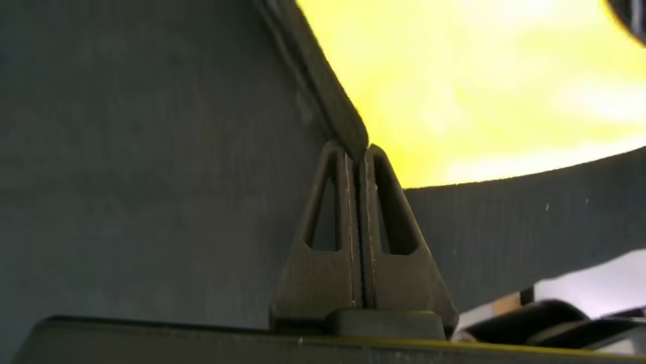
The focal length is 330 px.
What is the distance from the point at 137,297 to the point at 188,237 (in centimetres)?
5.8

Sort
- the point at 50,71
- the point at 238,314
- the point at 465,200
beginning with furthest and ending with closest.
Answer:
the point at 465,200, the point at 238,314, the point at 50,71

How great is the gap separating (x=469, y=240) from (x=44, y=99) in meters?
0.353

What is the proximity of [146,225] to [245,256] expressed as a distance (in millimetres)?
75

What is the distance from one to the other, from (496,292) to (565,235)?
0.098 metres

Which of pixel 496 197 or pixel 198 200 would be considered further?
pixel 496 197

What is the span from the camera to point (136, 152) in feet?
0.733

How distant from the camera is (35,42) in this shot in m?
0.200

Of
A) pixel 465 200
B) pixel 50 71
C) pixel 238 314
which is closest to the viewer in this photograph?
pixel 50 71

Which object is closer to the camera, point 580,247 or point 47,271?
point 47,271

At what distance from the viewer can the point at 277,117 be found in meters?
0.248

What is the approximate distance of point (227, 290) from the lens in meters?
0.258

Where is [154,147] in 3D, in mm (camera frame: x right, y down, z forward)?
(-113, -23, 226)

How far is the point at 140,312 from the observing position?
24.3 centimetres

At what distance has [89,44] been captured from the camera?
0.207 m

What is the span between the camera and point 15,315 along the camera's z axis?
0.724 feet

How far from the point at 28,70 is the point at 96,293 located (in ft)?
0.507

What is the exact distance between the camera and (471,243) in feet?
1.023

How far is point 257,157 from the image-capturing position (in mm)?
249

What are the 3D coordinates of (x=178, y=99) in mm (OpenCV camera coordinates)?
(-96, -56, 225)

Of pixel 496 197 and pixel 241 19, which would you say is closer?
pixel 241 19

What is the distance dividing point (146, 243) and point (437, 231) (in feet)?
0.798

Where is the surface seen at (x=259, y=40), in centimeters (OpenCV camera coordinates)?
(-4.1, -10.1, 23.4)
